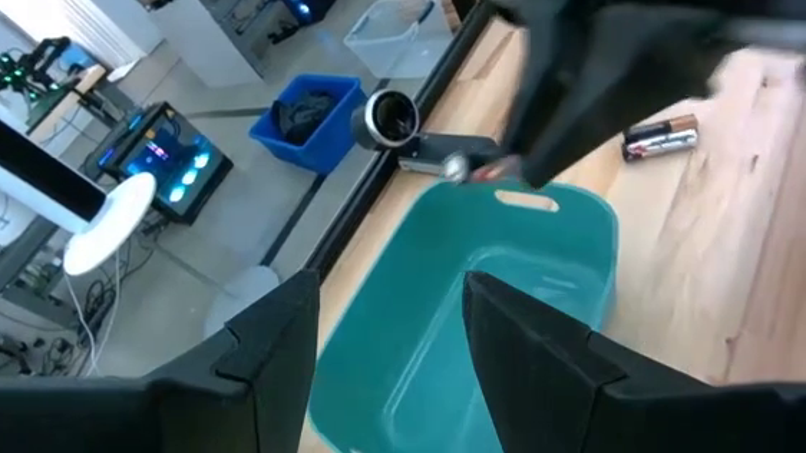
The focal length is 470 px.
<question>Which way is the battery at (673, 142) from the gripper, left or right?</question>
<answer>right</answer>
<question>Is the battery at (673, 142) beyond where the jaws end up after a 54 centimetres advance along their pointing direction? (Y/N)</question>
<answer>N</answer>
